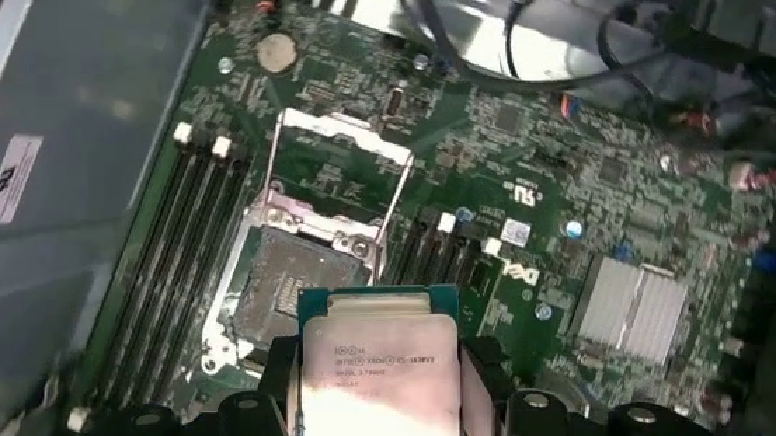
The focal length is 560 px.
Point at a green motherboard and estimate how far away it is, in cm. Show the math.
Pixel: (521, 203)
Endpoints: (145, 188), (709, 379)
Apparent size = sqrt((709 - 145)**2 + (379 - 188)**2) = 595 px
Physical size ~ 30.1 cm
Distance from the camera = focal length * physical size / apparent size = 560 * 30.1 / 595 = 28.3 cm
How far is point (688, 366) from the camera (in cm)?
27.6
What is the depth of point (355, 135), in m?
0.287
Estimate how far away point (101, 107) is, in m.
0.219
